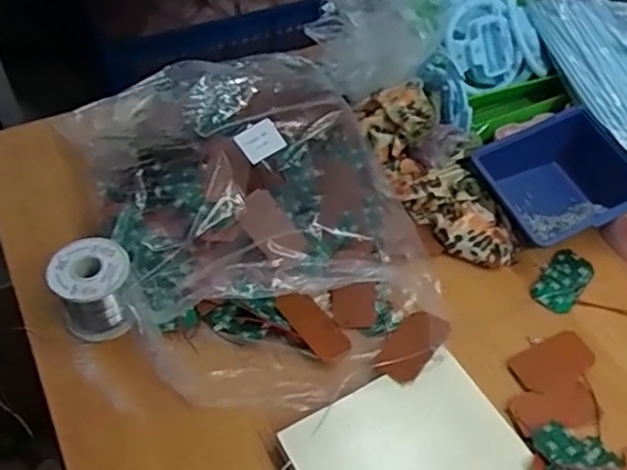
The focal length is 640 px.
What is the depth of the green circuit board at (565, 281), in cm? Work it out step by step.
Opposite edges: (579, 255), (545, 308)
True size ≈ 5.9 cm
Size in the image = √((579 − 545)² + (308 − 255)²) = 63 px
Distance from the camera = focal length × true size ÷ size in the image = 640 × 5.9 ÷ 63 = 59.9 cm
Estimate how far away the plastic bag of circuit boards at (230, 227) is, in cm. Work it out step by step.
Opposite edges: (188, 60), (315, 409)
True size ≈ 33.6 cm
Size in the image = √((315 − 188)² + (409 − 60)²) = 371 px
Distance from the camera = focal length × true size ÷ size in the image = 640 × 33.6 ÷ 371 = 58.0 cm
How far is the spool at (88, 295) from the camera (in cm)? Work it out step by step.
Opposite edges: (88, 237), (88, 341)
True size ≈ 8.7 cm
Size in the image = 341 − 237 = 104 px
Distance from the camera = focal length × true size ÷ size in the image = 640 × 8.7 ÷ 104 = 53.5 cm
